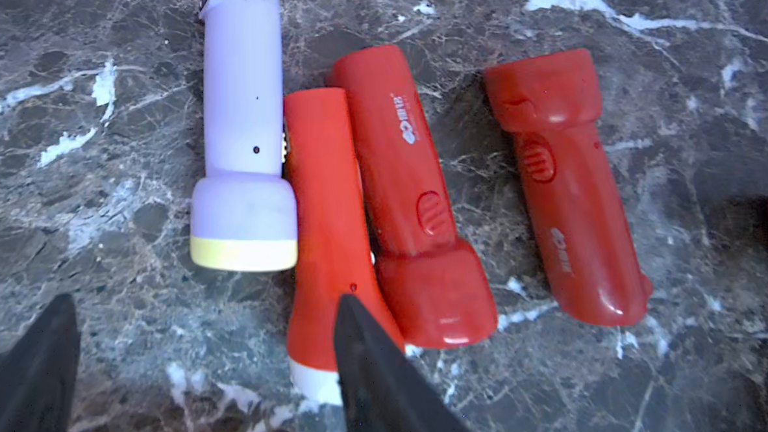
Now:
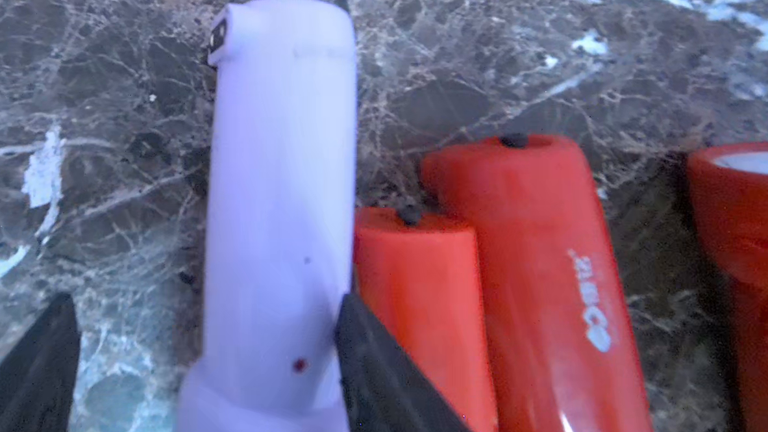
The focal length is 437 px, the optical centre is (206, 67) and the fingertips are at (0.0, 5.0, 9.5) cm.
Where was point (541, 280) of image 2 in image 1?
[378, 111]
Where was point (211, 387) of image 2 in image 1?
[209, 176]
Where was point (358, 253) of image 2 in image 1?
[285, 109]
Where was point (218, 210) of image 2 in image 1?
[208, 82]
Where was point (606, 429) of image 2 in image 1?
[414, 186]
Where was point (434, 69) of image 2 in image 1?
[331, 24]
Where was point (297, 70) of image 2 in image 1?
[246, 8]
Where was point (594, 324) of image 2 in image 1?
[406, 130]
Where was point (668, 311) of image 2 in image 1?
[485, 165]
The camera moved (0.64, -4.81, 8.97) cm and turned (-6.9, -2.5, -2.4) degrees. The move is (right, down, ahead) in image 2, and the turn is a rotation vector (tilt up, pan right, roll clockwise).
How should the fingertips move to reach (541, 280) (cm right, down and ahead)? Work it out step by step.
Same point in image 1: (378, 111)
Lens distortion: small
With the camera's turn undone = (378, 111) rotated by (6.9, 2.5, 2.4) degrees = (398, 66)
Disparity in y = 66 - 280 = -214 px
Pixels from centre = 66 - 67 = -1 px
Depth = (focal length × move down - pixels from centre × move ahead) / disparity = (437 × (-4.81) - (-1) × 8.97) / (-214) = (-2101.97 - (-8.97)) / (-214) = -2093 / (-214) = 9.8 cm
Right of the camera ≈ 7.5 cm
Down from the camera ≈ 4.5 cm
From the fingertips = (right, down, depth) - fingertips = (7.5, 4.5, 9.8) - (0.0, 5.0, 9.5) = (7.5, -0.5, 0.3) cm
Between the fingers? no
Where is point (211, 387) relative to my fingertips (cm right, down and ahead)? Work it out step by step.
Same point in image 1: (209, 176)
Lens distortion: small
With the camera's turn undone = (209, 176) rotated by (6.9, 2.5, 2.4) degrees = (224, 122)
Disparity in y = 122 - 387 = -265 px
Pixels from centre = 122 - 67 = 55 px
Depth = (focal length × move down - pixels from centre × move ahead) / disparity = (437 × (-4.81) - 55 × 8.97) / (-265) = (-2101.97 - 493.35) / (-265) = -2595.32 / (-265) = 9.8 cm
Right of the camera ≈ 0.1 cm
Down from the camera ≈ 6.7 cm
From the fingertips = (right, down, depth) - fingertips = (0.1, 6.7, 9.8) - (0.0, 5.0, 9.5) = (0.1, 1.7, 0.3) cm
Between the fingers? maybe
